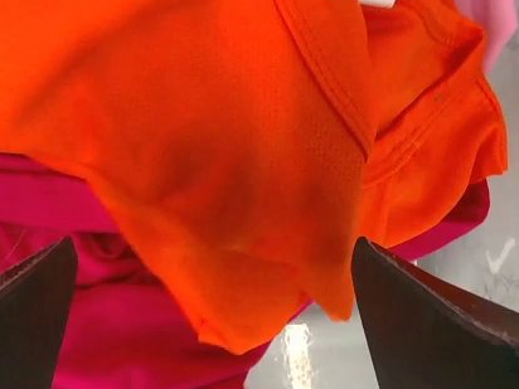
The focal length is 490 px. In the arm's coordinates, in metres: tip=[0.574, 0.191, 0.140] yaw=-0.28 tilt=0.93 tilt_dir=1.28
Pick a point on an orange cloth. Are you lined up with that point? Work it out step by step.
Orange cloth: pixel (158, 39)
Going straight down, the gripper lands at: (211, 249)
Offset right in the image ≈ -0.016 m
Offset up in the image ≈ 0.065 m
Image right, in the arm's axes = (cos(yaw), sin(yaw)) = (cos(-0.28), sin(-0.28)) = (0.961, -0.276)
Image up, in the arm's axes = (-sin(yaw), cos(yaw)) = (0.276, 0.961)
Move = offset right × image right + offset up × image up = -0.016 × (0.961, -0.276) + 0.065 × (0.276, 0.961) = (0.003, 0.067) m
New position = tip + move = (0.574, 0.191) + (0.003, 0.067) = (0.577, 0.258) m
Length of the move = √(0.003² + 0.067²) = 0.067 m
Lined up (within 0.02 m)? 0.067 ≥ 0.02, so no
